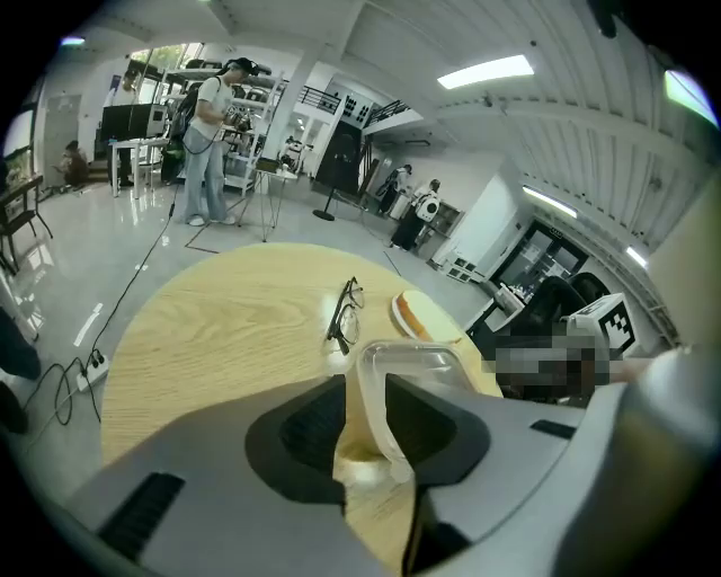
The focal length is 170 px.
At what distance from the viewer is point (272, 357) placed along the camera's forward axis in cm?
16.6

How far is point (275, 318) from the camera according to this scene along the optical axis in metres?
0.203

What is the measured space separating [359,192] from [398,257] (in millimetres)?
3217

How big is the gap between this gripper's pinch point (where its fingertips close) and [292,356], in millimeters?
114

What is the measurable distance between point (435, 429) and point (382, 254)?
2754 mm

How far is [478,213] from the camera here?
2964 mm

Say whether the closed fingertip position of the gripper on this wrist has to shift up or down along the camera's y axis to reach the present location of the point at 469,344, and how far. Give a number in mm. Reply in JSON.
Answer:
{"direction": "down", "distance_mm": 72}

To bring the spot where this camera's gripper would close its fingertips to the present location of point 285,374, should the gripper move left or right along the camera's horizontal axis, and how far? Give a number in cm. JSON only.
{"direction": "left", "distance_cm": 9.0}

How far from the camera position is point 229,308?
7.06 inches

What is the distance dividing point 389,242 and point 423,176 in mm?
2286

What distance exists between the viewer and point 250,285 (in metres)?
0.220

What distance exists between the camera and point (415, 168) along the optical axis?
4.005 meters

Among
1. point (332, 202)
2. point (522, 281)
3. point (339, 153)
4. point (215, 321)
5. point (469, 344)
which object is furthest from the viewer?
point (332, 202)

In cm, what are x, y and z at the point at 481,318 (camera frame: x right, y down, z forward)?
(82.2, 19.1, 103.7)

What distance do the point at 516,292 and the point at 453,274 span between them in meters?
2.295

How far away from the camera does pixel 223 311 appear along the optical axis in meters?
0.172

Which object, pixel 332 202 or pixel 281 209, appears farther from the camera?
pixel 332 202

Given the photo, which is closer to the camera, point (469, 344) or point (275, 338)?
point (275, 338)

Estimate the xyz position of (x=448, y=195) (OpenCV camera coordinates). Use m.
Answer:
(1.900, -2.123, 3.256)

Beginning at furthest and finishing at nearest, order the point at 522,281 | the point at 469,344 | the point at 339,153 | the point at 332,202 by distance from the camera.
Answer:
the point at 332,202 → the point at 339,153 → the point at 522,281 → the point at 469,344

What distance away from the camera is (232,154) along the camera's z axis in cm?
171.9

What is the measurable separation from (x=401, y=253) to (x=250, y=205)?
2.712 meters

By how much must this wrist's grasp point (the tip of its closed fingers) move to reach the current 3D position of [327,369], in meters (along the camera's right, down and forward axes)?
(-0.050, 0.038, 0.076)

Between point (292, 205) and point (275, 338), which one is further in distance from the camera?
point (292, 205)

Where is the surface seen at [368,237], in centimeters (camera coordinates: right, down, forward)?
(10.7, -101.1, 310.7)

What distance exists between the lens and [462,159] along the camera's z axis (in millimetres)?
2912

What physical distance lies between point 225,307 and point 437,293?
2.724m
